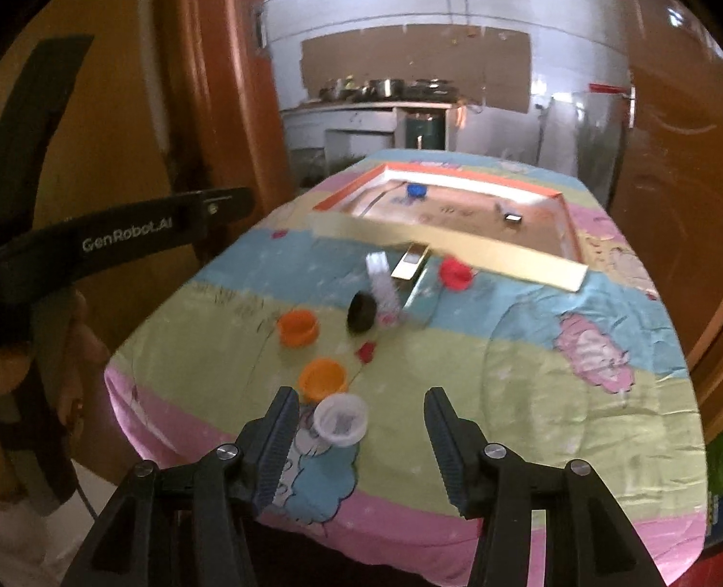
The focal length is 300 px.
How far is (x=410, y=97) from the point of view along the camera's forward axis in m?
1.48

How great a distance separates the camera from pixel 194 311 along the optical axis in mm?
257

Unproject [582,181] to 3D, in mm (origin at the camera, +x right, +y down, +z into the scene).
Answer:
(1291, -691, 1308)

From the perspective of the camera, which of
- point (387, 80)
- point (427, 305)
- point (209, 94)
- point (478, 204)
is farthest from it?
point (387, 80)

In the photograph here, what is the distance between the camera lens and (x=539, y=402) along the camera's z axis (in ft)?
0.51

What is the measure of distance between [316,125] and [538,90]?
1.60 m

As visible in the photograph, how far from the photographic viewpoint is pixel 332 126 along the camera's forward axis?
1776mm

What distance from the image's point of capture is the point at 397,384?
0.599 ft

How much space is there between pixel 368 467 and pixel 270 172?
40.9cm

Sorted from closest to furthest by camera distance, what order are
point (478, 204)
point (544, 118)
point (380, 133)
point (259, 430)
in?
1. point (259, 430)
2. point (478, 204)
3. point (544, 118)
4. point (380, 133)

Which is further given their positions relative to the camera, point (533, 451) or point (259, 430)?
point (533, 451)

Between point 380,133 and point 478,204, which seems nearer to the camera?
point 478,204

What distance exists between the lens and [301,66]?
1986 millimetres

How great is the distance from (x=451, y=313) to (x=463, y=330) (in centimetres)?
2.0

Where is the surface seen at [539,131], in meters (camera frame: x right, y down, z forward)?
(1.249, -1.181, 1.617)

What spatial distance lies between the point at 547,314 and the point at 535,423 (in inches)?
4.22

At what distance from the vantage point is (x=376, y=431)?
0.517ft

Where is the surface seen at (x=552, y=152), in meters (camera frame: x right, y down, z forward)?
(0.960, -0.740, 1.161)

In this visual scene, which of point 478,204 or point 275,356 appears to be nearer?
point 275,356

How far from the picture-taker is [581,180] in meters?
1.32

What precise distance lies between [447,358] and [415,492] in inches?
3.70

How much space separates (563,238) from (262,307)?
0.36 m

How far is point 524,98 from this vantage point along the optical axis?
5.038ft
